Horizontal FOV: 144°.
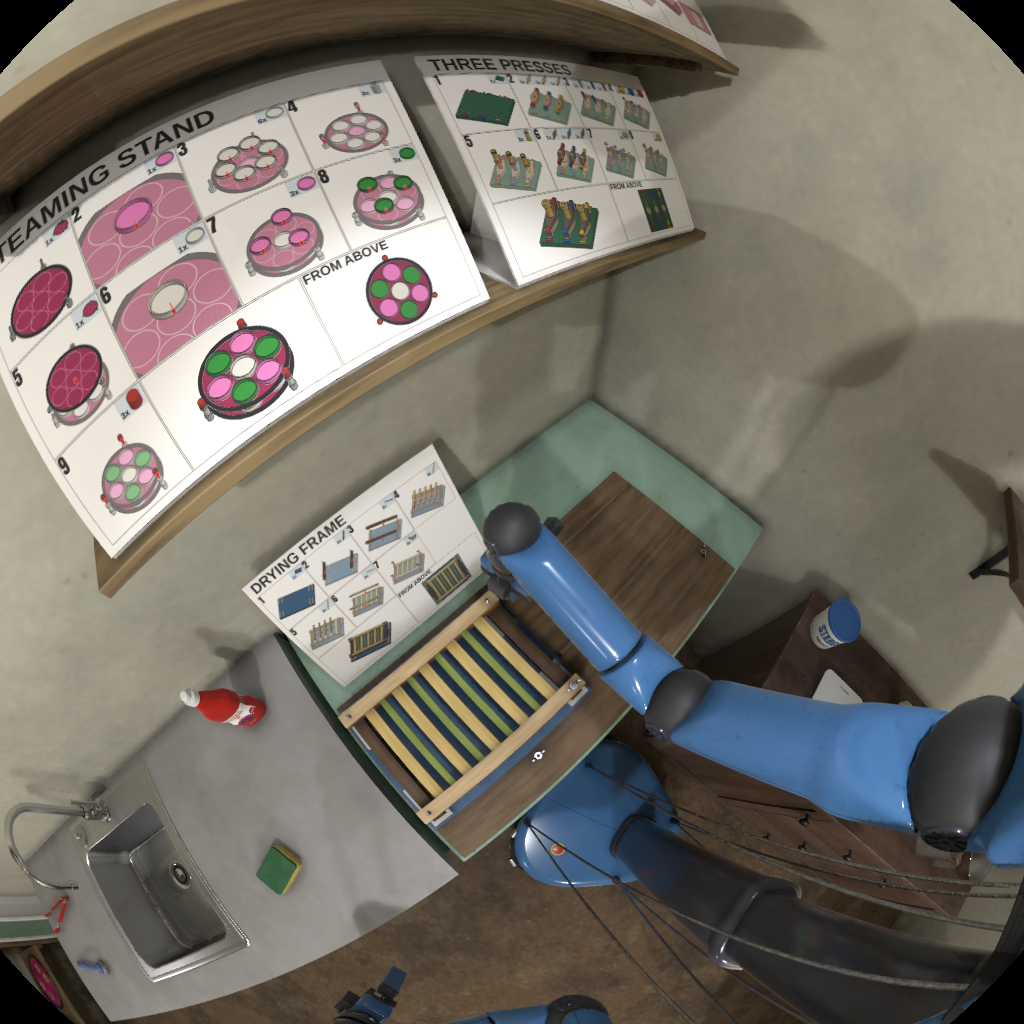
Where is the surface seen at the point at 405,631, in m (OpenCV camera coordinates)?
(-0.216, 0.242, 0.780)

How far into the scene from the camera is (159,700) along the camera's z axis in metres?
0.57

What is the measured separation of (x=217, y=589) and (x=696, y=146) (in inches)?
45.48

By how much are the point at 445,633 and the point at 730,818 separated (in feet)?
5.08

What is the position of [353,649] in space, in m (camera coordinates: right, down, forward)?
(-0.308, 0.267, 0.717)

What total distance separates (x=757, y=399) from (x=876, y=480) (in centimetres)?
31.5

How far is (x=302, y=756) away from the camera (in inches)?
24.42

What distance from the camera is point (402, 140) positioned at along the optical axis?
0.25 m

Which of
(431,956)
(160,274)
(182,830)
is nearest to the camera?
(160,274)

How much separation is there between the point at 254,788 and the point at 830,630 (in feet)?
4.33

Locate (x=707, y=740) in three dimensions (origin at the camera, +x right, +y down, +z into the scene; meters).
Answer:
(0.202, 0.236, 0.340)

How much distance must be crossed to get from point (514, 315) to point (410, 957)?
2.21 metres

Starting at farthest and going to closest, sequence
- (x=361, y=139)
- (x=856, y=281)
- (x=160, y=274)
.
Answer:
(x=856, y=281) > (x=361, y=139) > (x=160, y=274)

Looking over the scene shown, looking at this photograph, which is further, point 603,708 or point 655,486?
point 655,486

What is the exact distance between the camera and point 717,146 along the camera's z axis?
432 mm

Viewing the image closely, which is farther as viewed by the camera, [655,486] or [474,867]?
[474,867]

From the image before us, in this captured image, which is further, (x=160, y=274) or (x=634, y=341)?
(x=634, y=341)

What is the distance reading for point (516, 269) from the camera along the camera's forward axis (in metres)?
0.37

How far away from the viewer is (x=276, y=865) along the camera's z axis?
466 mm

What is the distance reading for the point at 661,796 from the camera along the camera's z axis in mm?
1067

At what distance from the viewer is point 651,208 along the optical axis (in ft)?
1.50

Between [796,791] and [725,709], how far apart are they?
0.12 m

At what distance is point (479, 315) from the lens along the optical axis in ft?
1.17
